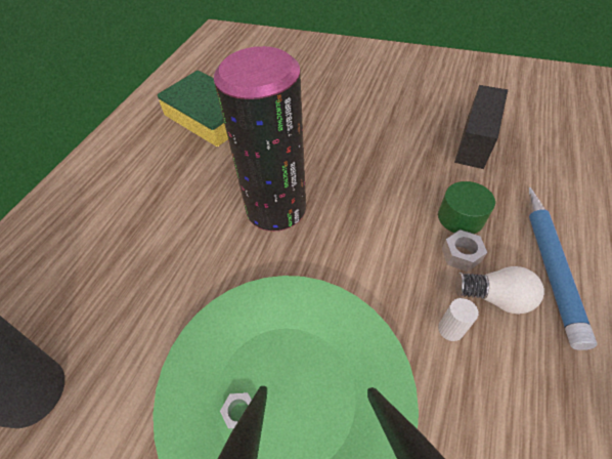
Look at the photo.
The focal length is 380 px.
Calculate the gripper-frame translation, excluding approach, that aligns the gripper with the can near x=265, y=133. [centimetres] left: 2.6, then up: 12.5
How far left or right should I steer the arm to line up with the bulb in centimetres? right: 12.9
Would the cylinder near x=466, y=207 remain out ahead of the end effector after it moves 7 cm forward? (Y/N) Y
